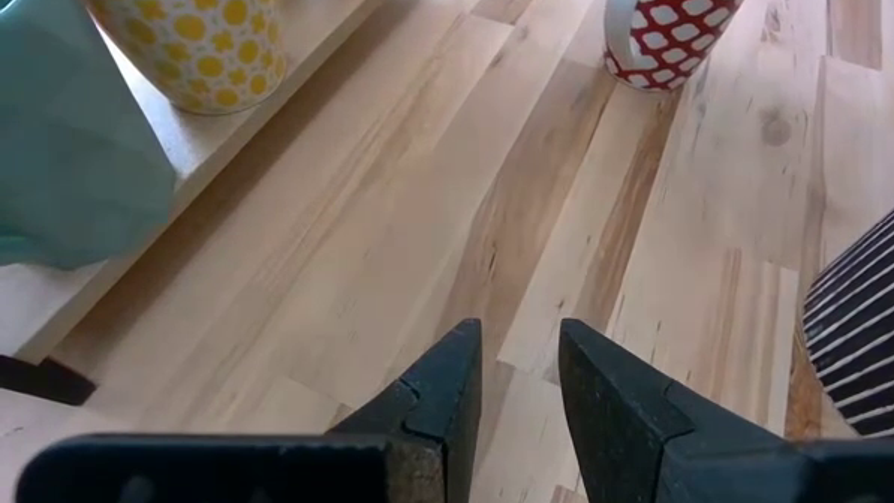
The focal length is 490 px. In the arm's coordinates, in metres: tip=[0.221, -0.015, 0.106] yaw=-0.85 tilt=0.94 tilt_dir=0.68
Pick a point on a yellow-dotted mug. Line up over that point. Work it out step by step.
Yellow-dotted mug: at (195, 30)
Going straight down, the gripper lands at: (494, 457)
Error right in the image ≈ -0.128 m
Error up in the image ≈ 0.145 m
Image right, in the arm's axes = (cos(yaw), sin(yaw)) = (cos(-0.85), sin(-0.85)) = (0.660, -0.751)
Image up, in the arm's axes = (-sin(yaw), cos(yaw)) = (0.751, 0.660)
Move = error right · image right + error up · image up = -0.128 · (0.660, -0.751) + 0.145 · (0.751, 0.660) = (0.024, 0.192) m
Goal = tip + move = (0.221, -0.015) + (0.024, 0.192) = (0.245, 0.177) m
Distance to move = √(0.024² + 0.192²) = 0.193 m
Lined up to begin with (within 0.02 m)? 0.193 ≥ 0.02, so no
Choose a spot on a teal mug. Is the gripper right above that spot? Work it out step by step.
Teal mug: at (87, 175)
Going straight down, the gripper lands at: (494, 457)
Error right in the image ≈ -0.151 m
Error up in the image ≈ 0.075 m
Image right, in the arm's axes = (cos(yaw), sin(yaw)) = (cos(-0.85), sin(-0.85)) = (0.660, -0.751)
Image up, in the arm's axes = (-sin(yaw), cos(yaw)) = (0.751, 0.660)
Move = error right · image right + error up · image up = -0.151 · (0.660, -0.751) + 0.075 · (0.751, 0.660) = (-0.043, 0.163) m
Goal = tip + move = (0.221, -0.015) + (-0.043, 0.163) = (0.178, 0.148) m
Distance to move = √((-0.043)² + 0.163²) = 0.169 m
Lined up (within 0.02 m)? 0.169 ≥ 0.02, so no
